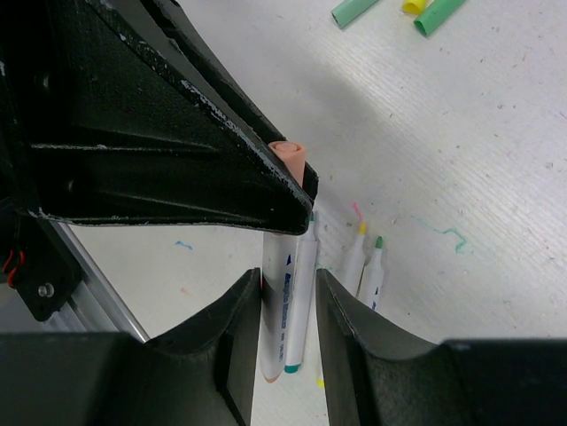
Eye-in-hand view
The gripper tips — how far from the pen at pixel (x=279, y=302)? About 0.018 m
